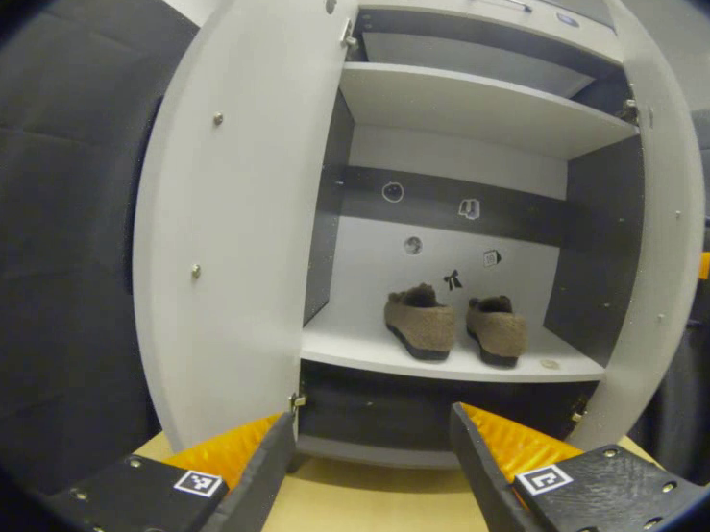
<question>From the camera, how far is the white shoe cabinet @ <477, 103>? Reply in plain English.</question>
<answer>The white shoe cabinet @ <477, 103> sits about 37.8cm away.</answer>
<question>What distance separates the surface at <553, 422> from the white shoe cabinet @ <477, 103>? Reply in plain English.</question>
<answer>My estimate is 64.2cm.</answer>
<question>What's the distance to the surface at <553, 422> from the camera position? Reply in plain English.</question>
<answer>Looks like 41.3cm.</answer>
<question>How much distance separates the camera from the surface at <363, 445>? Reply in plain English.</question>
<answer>Roughly 39.3cm from the viewpoint.</answer>
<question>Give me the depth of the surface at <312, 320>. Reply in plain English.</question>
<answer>The surface at <312, 320> sits about 49.6cm away.</answer>
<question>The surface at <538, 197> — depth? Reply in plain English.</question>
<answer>It's 52.7cm away.</answer>
